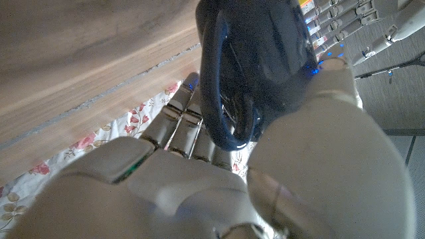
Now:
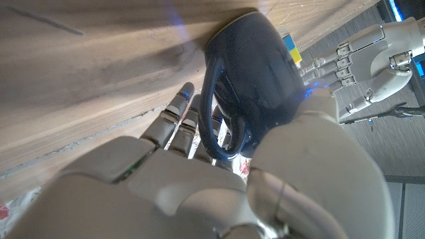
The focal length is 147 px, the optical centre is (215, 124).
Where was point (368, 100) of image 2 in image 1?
[390, 40]
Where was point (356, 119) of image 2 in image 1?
[374, 72]
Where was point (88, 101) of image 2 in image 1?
[93, 48]
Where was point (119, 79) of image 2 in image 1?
[120, 21]
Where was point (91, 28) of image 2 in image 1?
out of view
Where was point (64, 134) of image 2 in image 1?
[78, 89]
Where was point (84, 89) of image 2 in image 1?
[87, 32]
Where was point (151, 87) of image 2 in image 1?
[152, 34]
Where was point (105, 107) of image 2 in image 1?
[110, 58]
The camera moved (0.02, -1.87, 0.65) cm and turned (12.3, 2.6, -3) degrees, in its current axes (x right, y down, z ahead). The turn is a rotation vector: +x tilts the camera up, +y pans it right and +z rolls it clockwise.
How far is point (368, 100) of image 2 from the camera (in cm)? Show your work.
Match in image 1: (390, 40)
Lens distortion: small, but non-square pixels can throw off triangulation
Estimated depth ≈ 30.2 cm
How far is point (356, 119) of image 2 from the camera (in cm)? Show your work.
Match in image 1: (374, 72)
Lens distortion: small
Corrected for the turn = (374, 72) rotated by (-12.3, -2.6, 3) degrees = (355, 114)
Disparity in y = 114 − 119 = -5 px, too small to triangulate
Estimated depth ≈ 147.6 cm
